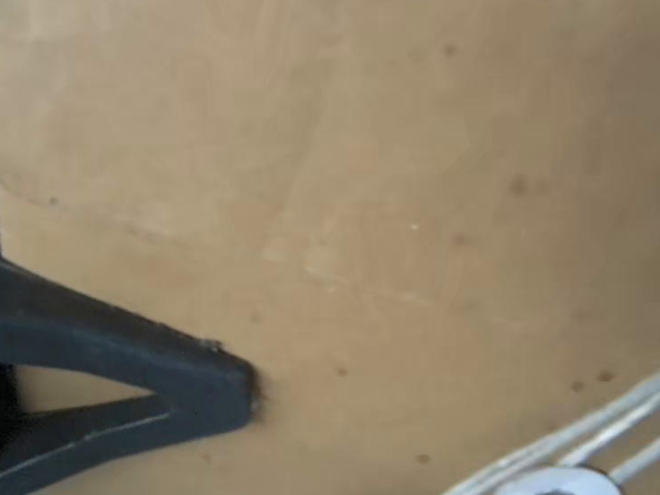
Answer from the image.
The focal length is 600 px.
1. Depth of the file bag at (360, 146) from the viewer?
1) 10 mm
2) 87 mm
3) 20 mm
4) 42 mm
2
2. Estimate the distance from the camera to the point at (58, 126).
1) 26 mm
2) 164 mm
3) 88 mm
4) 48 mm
3
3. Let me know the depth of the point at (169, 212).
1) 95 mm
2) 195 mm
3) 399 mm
1
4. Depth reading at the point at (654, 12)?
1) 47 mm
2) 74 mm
2
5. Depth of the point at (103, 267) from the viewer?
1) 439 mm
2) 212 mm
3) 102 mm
3
